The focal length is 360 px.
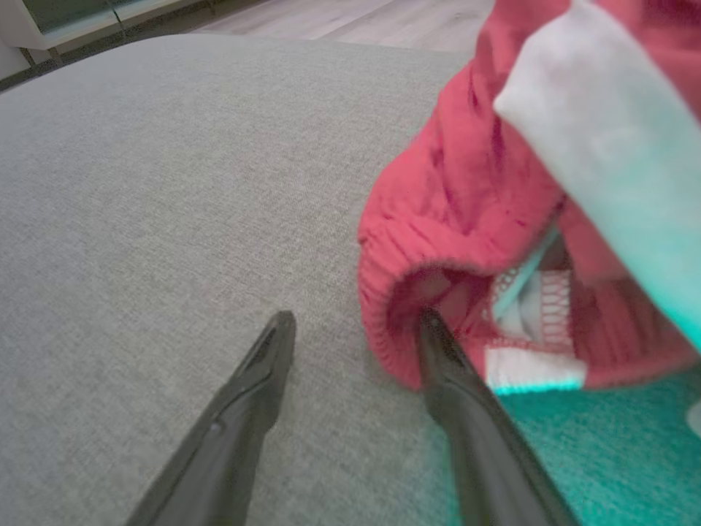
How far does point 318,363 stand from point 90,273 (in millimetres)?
110

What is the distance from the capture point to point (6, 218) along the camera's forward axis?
0.189 m

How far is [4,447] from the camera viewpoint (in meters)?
0.103

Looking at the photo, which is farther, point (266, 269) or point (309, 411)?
point (266, 269)

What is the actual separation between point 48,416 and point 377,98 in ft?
0.710

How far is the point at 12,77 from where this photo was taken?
1595mm

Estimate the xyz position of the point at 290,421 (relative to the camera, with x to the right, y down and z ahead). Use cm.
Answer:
(-1.6, 4.3, 9.4)

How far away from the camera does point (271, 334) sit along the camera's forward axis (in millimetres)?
97

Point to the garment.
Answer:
(466, 212)

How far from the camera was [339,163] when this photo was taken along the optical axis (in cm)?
17.4

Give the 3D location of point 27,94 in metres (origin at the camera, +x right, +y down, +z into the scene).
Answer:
(-0.314, -0.164, 0.349)

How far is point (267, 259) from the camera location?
13.5cm

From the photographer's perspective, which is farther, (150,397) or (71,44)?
(71,44)

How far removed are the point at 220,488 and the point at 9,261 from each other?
0.573 ft

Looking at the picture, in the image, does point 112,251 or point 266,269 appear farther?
point 112,251

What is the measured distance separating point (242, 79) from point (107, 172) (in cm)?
12.3

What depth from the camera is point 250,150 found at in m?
0.192

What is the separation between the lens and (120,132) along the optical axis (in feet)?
0.774
